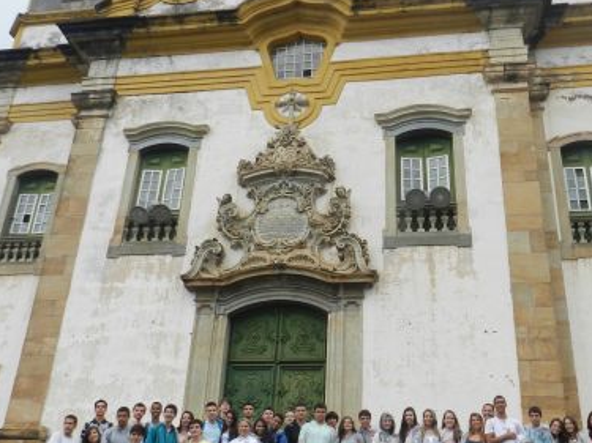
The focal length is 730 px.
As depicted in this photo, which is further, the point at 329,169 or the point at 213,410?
the point at 329,169

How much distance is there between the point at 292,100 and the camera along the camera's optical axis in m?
11.9

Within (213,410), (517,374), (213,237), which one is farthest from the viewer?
(213,237)

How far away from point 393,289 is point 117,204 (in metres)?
4.64

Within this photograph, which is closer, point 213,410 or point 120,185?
point 213,410

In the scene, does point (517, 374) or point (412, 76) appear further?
point (412, 76)

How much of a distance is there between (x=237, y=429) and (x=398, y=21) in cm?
748

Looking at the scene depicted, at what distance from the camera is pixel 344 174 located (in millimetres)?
11117

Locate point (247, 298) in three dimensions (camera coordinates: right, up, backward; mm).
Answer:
(-695, -1108, -10434)

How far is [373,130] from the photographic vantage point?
1143 cm

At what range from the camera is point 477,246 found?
1009 cm

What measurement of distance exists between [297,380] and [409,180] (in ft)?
11.2

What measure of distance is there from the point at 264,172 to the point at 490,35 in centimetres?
429

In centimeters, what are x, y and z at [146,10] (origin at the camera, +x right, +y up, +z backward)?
(-273, 386, -1357)

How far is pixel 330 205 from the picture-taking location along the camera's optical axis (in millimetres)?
10766

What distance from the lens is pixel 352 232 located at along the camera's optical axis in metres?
10.6

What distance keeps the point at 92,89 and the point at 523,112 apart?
23.6 feet

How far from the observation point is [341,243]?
1042cm

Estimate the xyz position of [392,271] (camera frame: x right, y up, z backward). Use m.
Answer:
(1.35, -0.71, -10.16)

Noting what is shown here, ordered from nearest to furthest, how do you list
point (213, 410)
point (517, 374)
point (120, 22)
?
point (213, 410) → point (517, 374) → point (120, 22)

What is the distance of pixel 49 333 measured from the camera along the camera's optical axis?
10621 millimetres

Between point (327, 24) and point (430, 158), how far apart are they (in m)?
3.13

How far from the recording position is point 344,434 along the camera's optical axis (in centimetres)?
741
